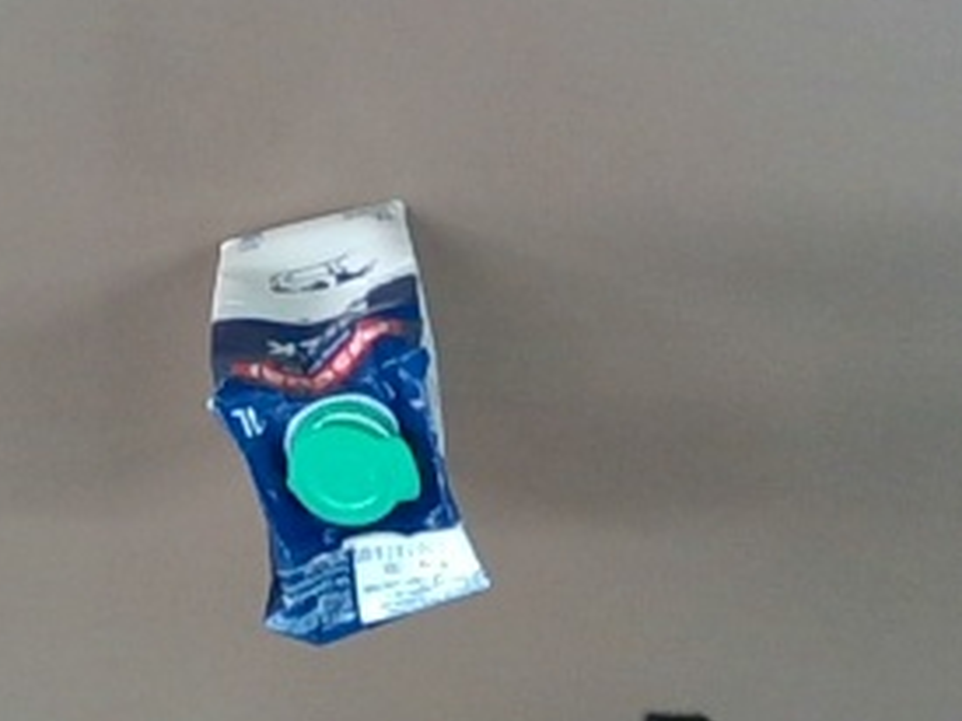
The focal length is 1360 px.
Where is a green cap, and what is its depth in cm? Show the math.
Location: (355, 474)
Endpoints: (318, 405), (376, 521)
Size in pixels = √((376 - 318)² + (521 - 405)²) = 130 px
Physical size ≈ 3.4 cm
Depth = focal length × physical size / size in pixels = 1360 × 3.4 / 130 = 35.6 cm
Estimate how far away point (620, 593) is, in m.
0.58
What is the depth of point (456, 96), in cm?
52.9
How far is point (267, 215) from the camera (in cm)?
53.9
